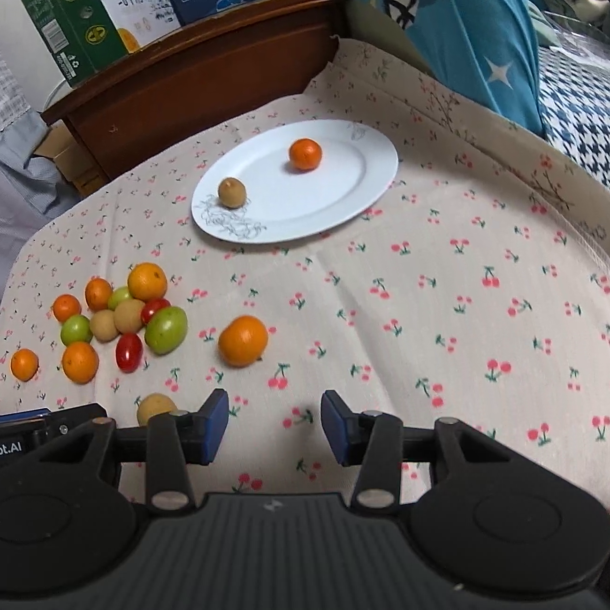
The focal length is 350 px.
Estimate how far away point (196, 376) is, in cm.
23.0
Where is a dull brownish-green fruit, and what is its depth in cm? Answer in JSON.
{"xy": [231, 191], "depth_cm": 30.2}
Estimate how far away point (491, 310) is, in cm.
18.5
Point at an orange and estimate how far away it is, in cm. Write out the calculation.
Position in the image: (244, 339)
Endpoints: (224, 361), (262, 322)
Span in the image = sqrt((262 - 224)^2 + (361 - 322)^2) = 54 px
Actual span ≈ 3.3 cm
Depth = focal length * actual span / span in the image = 350 * 3.3 / 54 = 21.4 cm
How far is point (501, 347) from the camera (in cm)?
17.0
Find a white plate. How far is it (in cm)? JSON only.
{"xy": [288, 204], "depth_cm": 30.0}
